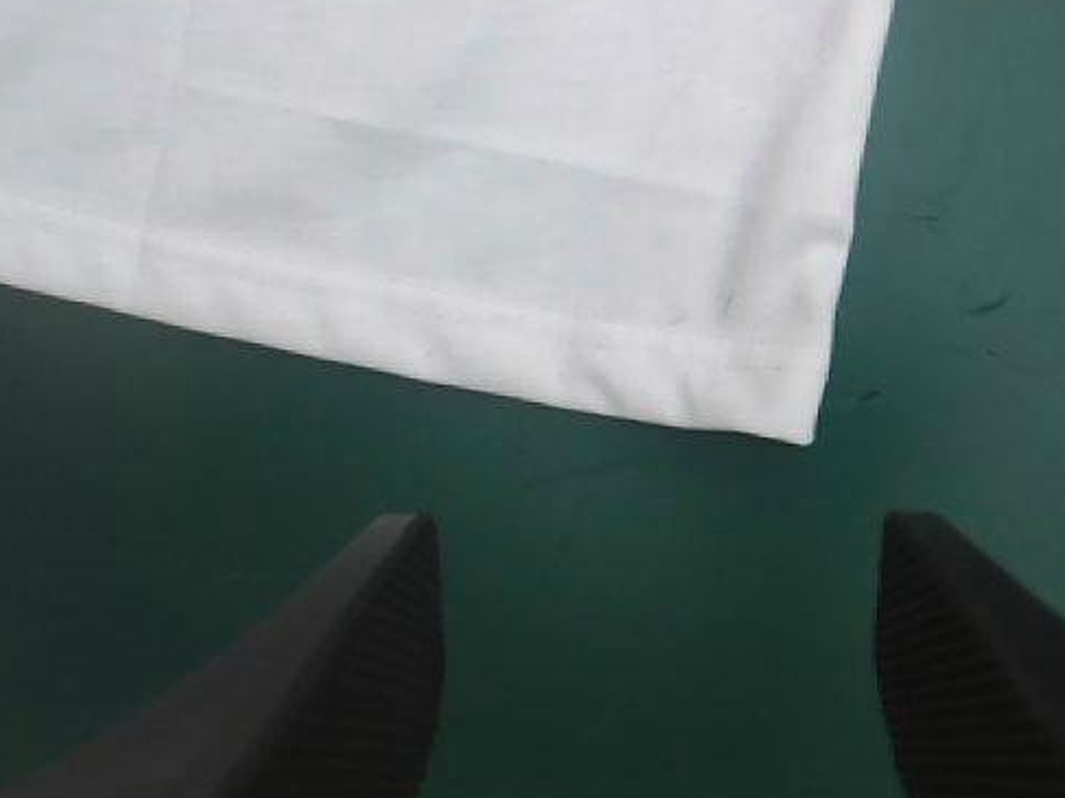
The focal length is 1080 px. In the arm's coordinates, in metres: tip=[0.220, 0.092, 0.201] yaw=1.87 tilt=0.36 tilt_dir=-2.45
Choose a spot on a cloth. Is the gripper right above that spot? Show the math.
Cloth: pixel (493, 112)
Going straight down, the gripper lands at: (719, 435)
Gap right in the picture ≈ -0.053 m
Gap up in the picture ≈ 0.072 m
Picture right, in the arm's axes = (cos(yaw), sin(yaw)) = (cos(1.87), sin(1.87)) = (-0.295, 0.956)
Picture up, in the arm's axes = (-sin(yaw), cos(yaw)) = (-0.956, -0.295)
Move = gap right * picture right + gap up * picture up = -0.053 * (-0.295, 0.956) + 0.072 * (-0.956, -0.295) = (-0.053, -0.072) m
Goal = tip + move = (0.220, 0.092) + (-0.053, -0.072) = (0.167, 0.020) m
Length of the move = sqrt((-0.053)^2 + (-0.072)^2) = 0.089 m
Lined up (within 0.02 m)? 0.089 >= 0.02, so no
